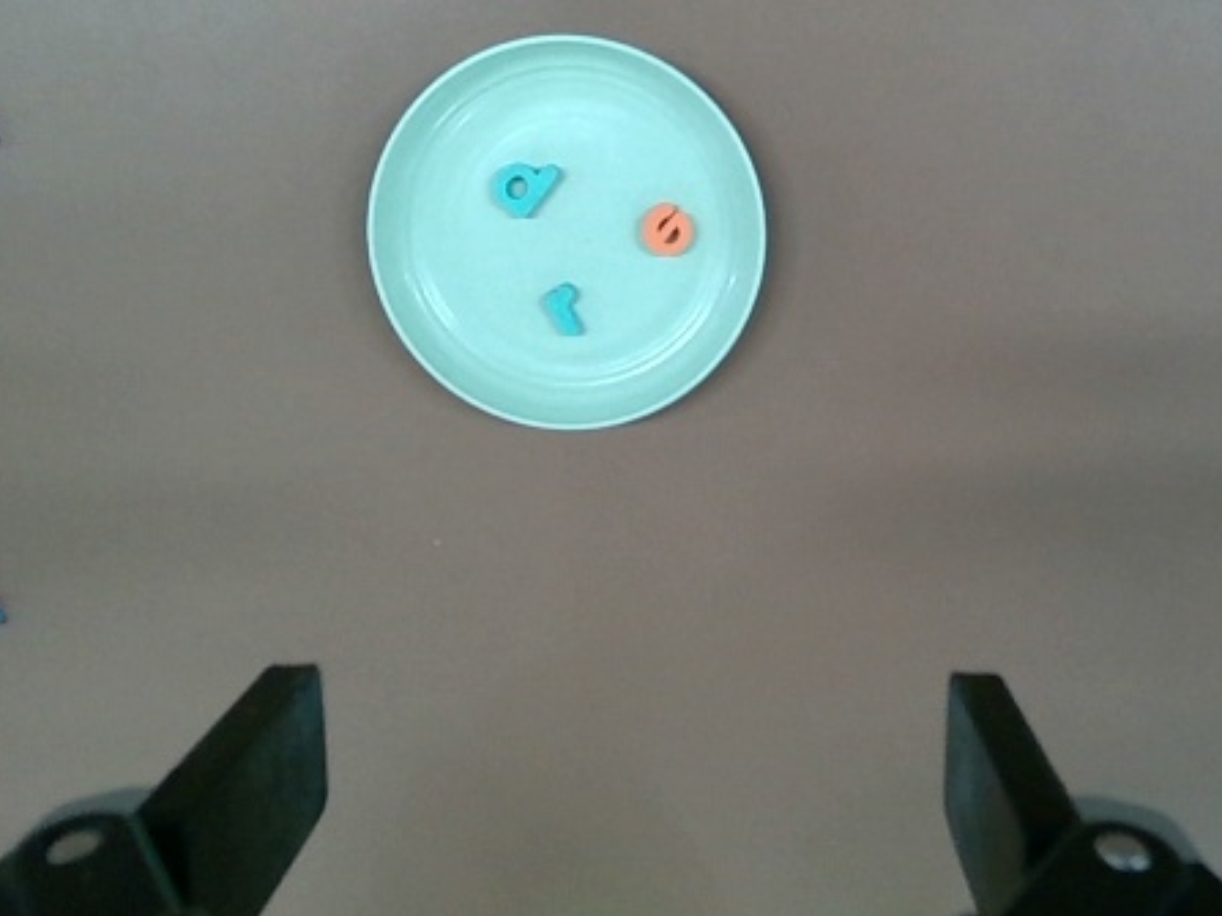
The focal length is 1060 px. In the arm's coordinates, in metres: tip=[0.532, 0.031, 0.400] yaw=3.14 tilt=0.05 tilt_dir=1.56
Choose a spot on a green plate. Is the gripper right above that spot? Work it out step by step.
Green plate: at (446, 348)
Spot straight below the gripper: (687, 297)
Error right in the picture ≈ -0.125 m
Error up in the picture ≈ -0.024 m
Picture right, in the arm's axes = (cos(yaw), sin(yaw)) = (cos(3.14), sin(3.14)) = (-1.000, 0.002)
Picture up, in the arm's axes = (-sin(yaw), cos(yaw)) = (-0.002, -1.000)
Move = error right * picture right + error up * picture up = -0.125 * (-1.000, 0.002) + (-0.024) * (-0.002, -1.000) = (0.125, 0.024) m
New position = tip + move = (0.532, 0.031) + (0.125, 0.024) = (0.657, 0.055) m
Distance to move = sqrt(0.125^2 + 0.024^2) = 0.127 m
Lined up (within 0.02 m)? 0.127 >= 0.02, so no
